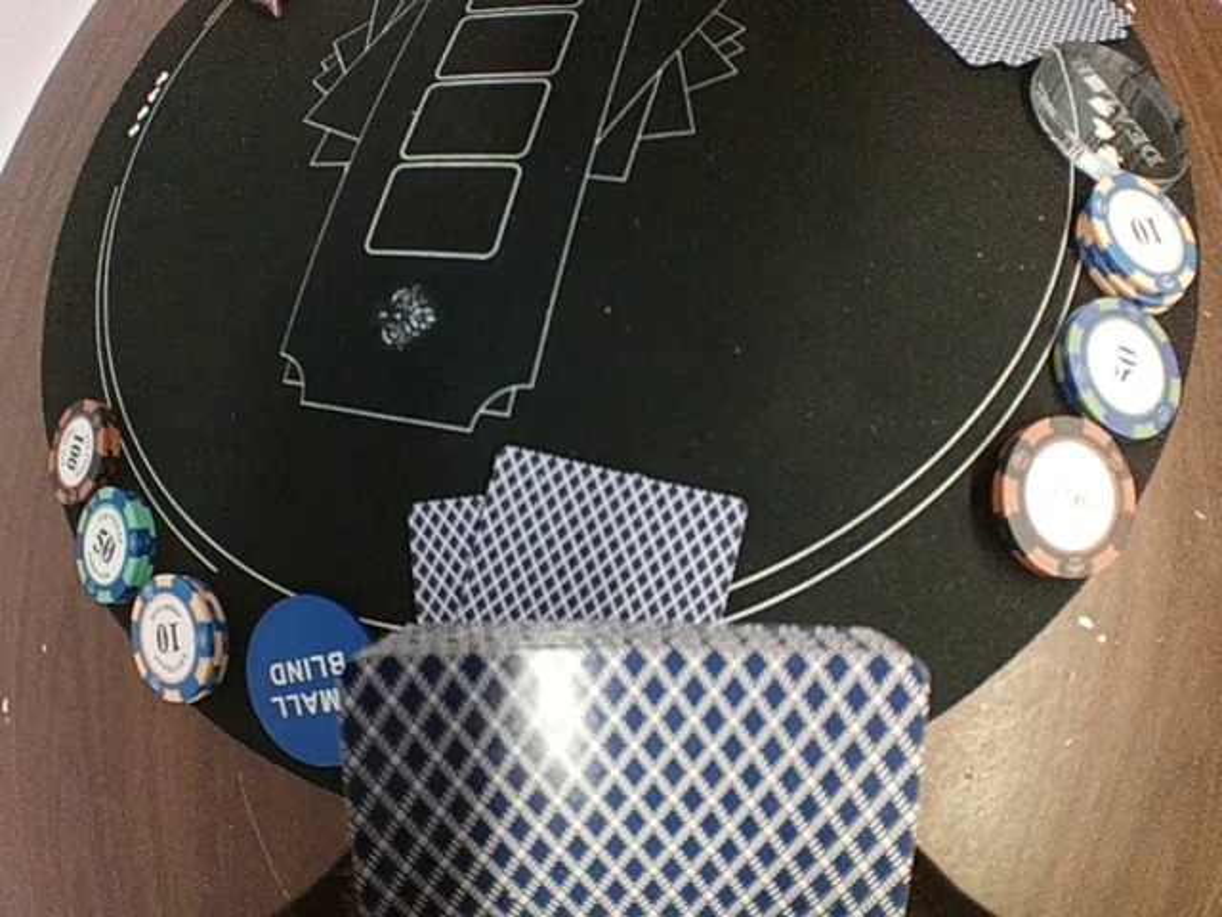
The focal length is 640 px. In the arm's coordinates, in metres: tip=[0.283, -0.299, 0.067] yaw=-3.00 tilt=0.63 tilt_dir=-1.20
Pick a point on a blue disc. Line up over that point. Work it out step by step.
Blue disc: at (302, 644)
Going straight down, the gripper lands at: (634, 811)
Offset right in the image ≈ -0.100 m
Offset up in the image ≈ 0.018 m
Image right, in the arm's axes = (cos(yaw), sin(yaw)) = (cos(-3.00), sin(-3.00)) = (-0.990, -0.141)
Image up, in the arm's axes = (-sin(yaw), cos(yaw)) = (0.141, -0.990)
Move = offset right × image right + offset up × image up = -0.100 × (-0.990, -0.141) + 0.018 × (0.141, -0.990) = (0.102, -0.004) m
Goal = tip + move = (0.283, -0.299) + (0.102, -0.004) = (0.385, -0.303) m
Length of the move = √(0.102² + (-0.004)²) = 0.102 m
Lined up before moving (within 0.02 m)? 0.102 ≥ 0.02, so no
